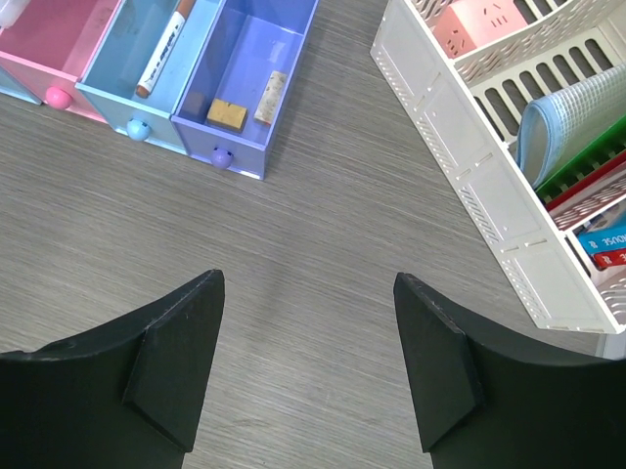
What is the distance between the camera and the spot at (201, 371) in inches? Number only.

4.8

When you look at this photo, can you tell me which of the two, the spot at (481, 351) or the spot at (288, 350), is positioned farther away from the camera that took it?

spot at (288, 350)

2 in — is the spot at (465, 432) closer than that to the camera?

no

How far is the spot at (201, 371) to the spot at (481, 351) in inches? Number only.

3.4

what is distance of the spot at (220, 106) to the camera
[inches] Number only.

14.0

Is the spot at (427, 277) set back farther from the camera than the spot at (512, 367)?

yes

